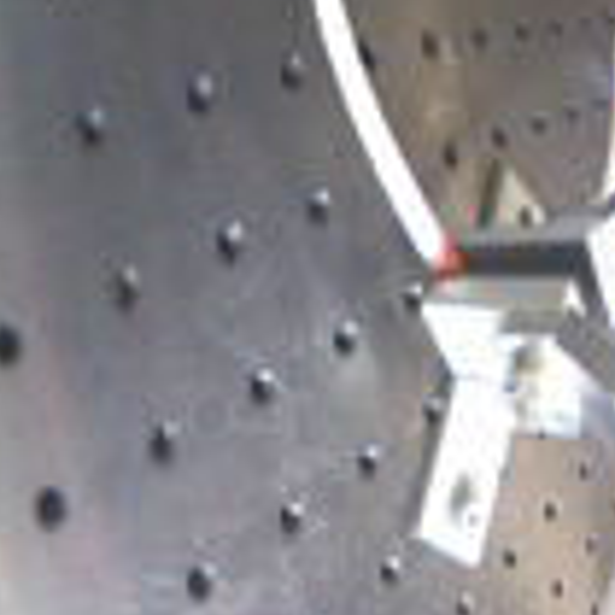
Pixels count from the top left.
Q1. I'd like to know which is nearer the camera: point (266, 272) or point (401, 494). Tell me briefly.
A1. Going with point (266, 272).

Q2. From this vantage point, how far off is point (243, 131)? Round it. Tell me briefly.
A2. 0.13 m or so.

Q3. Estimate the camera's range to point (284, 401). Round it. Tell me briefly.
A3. I'd say 0.14 m.

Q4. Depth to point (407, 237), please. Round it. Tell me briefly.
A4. The depth is 0.16 m.

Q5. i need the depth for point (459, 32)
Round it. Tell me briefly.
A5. Close to 0.17 m.

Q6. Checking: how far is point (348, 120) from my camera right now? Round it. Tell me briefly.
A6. The depth is 0.15 m.

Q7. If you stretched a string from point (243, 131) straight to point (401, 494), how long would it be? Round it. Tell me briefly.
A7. That's roughly 0.08 m.

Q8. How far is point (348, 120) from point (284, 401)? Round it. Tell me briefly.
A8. It comes to 0.05 m.

